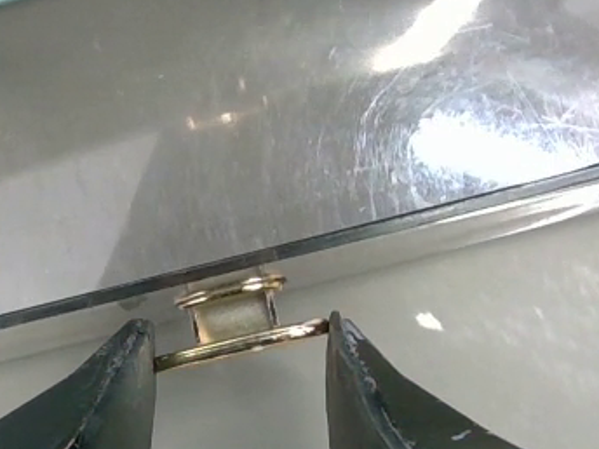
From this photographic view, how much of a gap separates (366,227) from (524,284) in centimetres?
4.5

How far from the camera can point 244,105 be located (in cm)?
19.9

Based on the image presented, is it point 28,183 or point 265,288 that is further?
point 28,183

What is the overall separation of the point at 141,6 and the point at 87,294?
90 mm

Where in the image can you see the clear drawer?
[195, 145]

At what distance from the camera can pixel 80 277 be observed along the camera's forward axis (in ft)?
0.627

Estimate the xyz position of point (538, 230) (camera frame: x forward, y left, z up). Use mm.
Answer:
(190, -64, -2)

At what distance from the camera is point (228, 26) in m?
0.205

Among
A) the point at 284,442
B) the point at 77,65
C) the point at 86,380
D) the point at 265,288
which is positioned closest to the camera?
the point at 86,380

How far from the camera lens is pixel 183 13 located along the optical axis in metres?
0.206

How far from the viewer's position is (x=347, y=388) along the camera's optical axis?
10.3 cm

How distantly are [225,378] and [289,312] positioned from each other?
26 millimetres

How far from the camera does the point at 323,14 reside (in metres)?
0.204

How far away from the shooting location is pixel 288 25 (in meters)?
0.204

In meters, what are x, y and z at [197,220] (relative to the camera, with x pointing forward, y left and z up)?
(0.193, 0.029, 0.001)

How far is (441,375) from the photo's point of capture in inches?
7.21

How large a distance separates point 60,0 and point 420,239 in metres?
0.132
